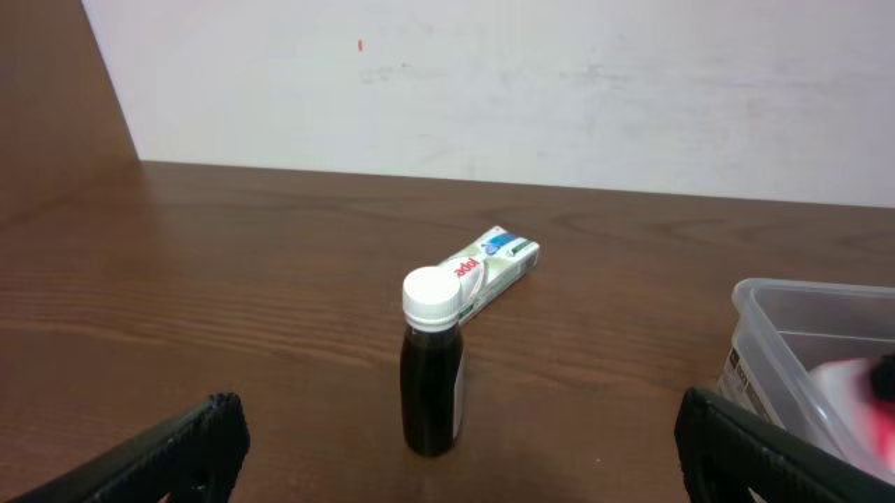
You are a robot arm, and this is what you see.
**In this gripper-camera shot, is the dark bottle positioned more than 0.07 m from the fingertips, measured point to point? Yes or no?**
Yes

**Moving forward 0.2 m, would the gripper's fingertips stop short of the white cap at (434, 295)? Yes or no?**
No

